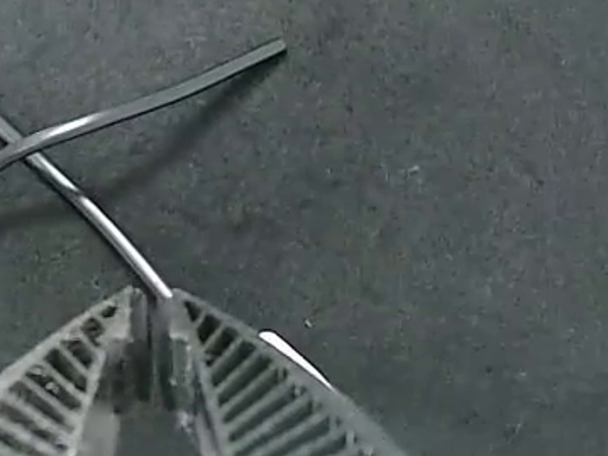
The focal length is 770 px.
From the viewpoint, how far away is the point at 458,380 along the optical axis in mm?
208

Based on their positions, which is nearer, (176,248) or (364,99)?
(176,248)

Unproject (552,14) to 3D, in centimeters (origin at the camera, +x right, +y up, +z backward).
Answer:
(7.6, 6.6, -24.8)

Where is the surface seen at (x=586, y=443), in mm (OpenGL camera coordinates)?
(71, -54, -207)

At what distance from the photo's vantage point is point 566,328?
0.216m

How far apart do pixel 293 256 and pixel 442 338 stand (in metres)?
0.045

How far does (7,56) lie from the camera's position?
0.731ft

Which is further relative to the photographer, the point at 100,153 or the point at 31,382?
the point at 100,153

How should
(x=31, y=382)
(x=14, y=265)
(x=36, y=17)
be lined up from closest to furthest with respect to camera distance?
1. (x=31, y=382)
2. (x=14, y=265)
3. (x=36, y=17)

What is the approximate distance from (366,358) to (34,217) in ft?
0.323

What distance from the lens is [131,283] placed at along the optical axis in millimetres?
206

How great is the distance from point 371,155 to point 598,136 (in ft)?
0.218

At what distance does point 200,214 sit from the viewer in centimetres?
21.4

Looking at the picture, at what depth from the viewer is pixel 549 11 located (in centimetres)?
24.8

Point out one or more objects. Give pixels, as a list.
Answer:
- thin black cord (19,144)

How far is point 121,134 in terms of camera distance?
0.719 feet

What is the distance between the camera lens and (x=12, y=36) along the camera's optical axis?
22.5 cm

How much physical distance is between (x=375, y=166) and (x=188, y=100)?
0.058 m
